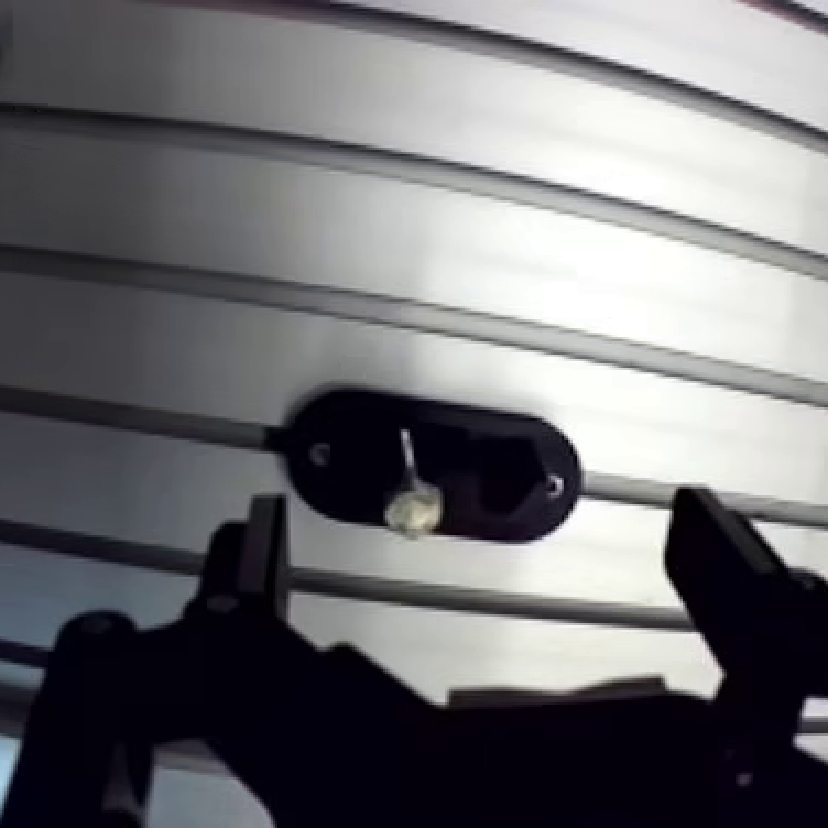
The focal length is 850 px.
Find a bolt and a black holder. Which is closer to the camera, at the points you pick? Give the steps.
Bolt: pixel (408, 496), depth ≈ 24.7 cm
Black holder: pixel (342, 452), depth ≈ 28.2 cm
Depths: 24.7 < 28.2
Closer to the camera: bolt
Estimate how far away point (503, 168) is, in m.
0.28
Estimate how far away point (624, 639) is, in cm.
31.5
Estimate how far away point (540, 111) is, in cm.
27.4
